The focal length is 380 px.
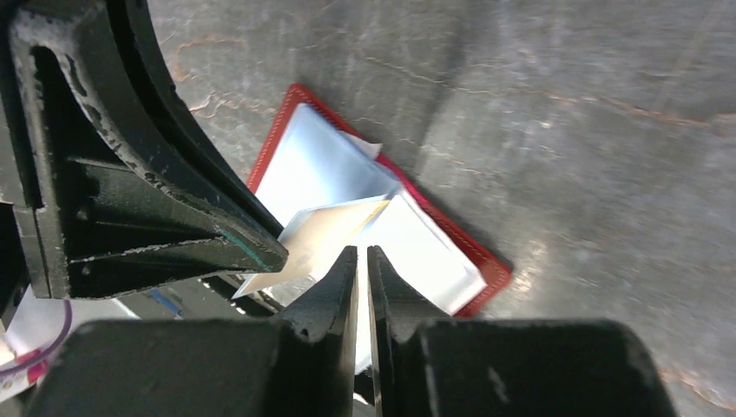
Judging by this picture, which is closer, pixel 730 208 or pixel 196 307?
pixel 730 208

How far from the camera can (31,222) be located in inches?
4.02

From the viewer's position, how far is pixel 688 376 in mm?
165

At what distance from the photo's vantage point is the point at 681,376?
0.167 meters

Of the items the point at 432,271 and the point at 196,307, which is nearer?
the point at 432,271

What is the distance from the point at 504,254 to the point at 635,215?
0.189ft

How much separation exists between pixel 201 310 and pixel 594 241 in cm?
32.4

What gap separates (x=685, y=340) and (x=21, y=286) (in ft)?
0.829

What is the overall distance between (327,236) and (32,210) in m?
0.121

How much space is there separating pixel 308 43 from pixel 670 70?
6.37 inches

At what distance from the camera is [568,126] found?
6.14 inches

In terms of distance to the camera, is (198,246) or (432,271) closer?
(198,246)

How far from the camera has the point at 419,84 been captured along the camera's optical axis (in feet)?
0.592

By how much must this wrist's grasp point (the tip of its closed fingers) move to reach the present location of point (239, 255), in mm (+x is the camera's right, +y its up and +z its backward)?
(-51, -2, -5)

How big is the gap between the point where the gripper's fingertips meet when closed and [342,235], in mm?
61

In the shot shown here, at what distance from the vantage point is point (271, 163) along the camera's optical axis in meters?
0.233

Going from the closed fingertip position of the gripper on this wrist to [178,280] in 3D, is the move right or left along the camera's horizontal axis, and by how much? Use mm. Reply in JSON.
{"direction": "left", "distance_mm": 74}

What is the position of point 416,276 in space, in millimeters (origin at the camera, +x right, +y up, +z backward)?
(27, -36, -205)

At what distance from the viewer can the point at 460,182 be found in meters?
0.187

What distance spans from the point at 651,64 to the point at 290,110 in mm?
171

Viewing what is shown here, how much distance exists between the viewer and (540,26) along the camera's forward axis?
0.489ft

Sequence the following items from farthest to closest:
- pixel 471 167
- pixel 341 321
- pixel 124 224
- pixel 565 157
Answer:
pixel 471 167, pixel 565 157, pixel 124 224, pixel 341 321

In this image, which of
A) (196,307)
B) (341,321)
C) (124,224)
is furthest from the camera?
(196,307)

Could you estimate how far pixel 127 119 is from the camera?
94mm

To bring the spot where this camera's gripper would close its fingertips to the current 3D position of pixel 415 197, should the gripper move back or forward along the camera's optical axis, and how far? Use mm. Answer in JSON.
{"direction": "forward", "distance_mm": 51}

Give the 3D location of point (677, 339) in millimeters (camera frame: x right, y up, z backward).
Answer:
(136, -57, -163)

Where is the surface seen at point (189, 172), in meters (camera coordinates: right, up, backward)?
(-0.057, 0.012, -0.120)
